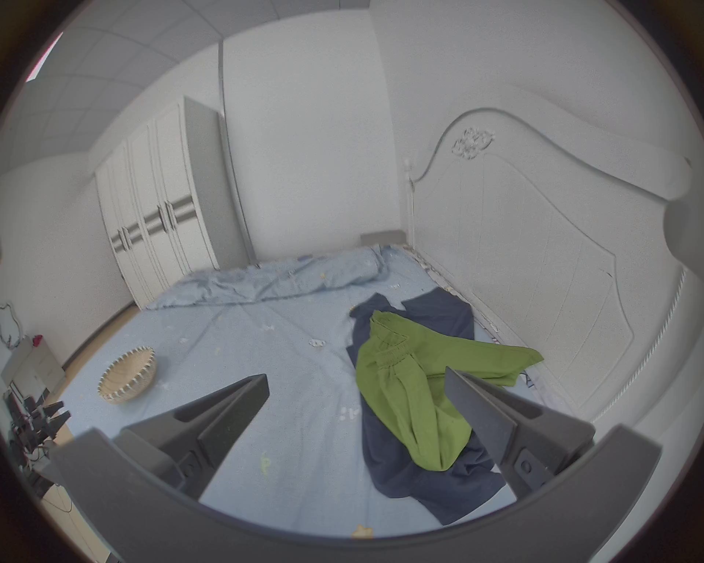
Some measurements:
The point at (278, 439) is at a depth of 30.5cm.
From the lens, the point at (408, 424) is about 25.8cm away.
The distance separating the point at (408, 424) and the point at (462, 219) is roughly 66.5cm.
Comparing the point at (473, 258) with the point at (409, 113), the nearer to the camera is the point at (473, 258).
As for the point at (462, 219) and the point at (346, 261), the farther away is the point at (346, 261).
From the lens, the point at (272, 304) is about 81.6cm away.
